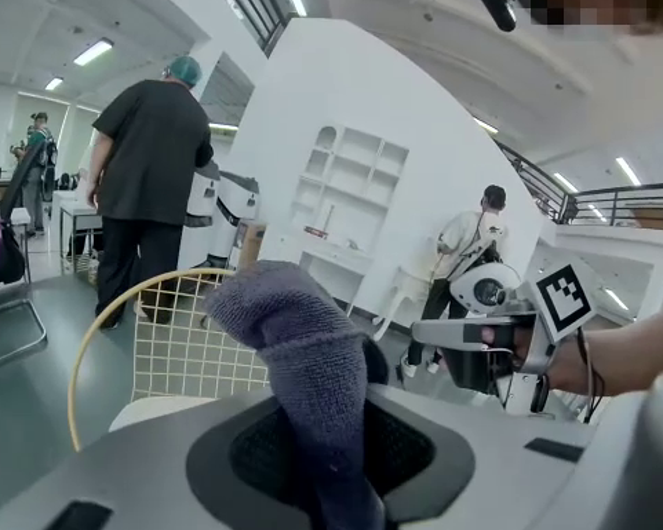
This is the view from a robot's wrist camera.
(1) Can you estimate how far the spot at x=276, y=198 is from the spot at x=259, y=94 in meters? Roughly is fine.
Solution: around 1.5 meters
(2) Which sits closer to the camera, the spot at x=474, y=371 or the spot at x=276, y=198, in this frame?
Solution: the spot at x=474, y=371
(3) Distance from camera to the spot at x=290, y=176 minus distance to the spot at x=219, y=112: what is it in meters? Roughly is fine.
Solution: around -1.4 meters
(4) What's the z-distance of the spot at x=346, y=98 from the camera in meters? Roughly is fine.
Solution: around 2.0 meters
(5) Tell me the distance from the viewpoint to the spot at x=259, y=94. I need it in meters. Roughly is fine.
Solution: around 2.2 meters
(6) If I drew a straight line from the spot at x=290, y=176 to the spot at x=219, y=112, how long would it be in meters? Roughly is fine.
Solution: around 3.4 meters
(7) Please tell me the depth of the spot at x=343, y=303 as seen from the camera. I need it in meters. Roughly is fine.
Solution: around 2.5 meters
